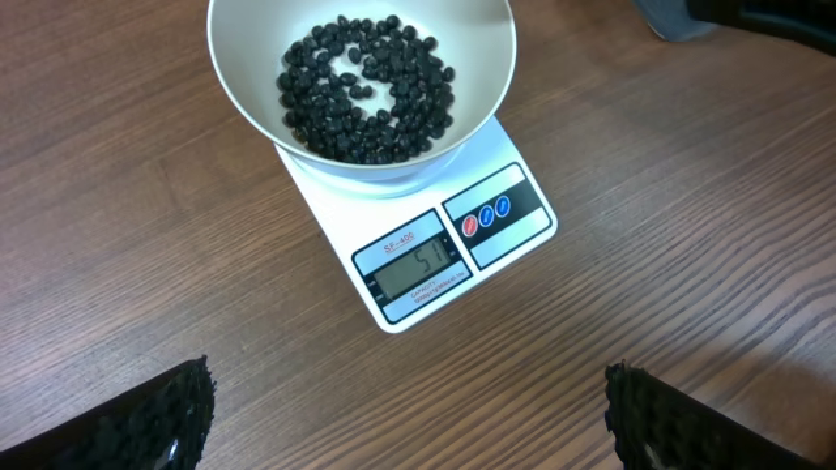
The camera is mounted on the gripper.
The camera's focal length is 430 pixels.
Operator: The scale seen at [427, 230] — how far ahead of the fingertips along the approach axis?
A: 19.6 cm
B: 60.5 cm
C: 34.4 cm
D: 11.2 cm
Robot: A
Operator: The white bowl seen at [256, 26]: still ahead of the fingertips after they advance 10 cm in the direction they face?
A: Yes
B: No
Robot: A
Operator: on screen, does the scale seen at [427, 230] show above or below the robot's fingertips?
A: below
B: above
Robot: B
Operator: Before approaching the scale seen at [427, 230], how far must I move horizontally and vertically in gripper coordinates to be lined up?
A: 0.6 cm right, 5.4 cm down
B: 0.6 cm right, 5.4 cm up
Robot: A
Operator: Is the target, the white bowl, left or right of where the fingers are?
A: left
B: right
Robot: A
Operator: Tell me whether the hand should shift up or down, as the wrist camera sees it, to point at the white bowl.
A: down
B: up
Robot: B
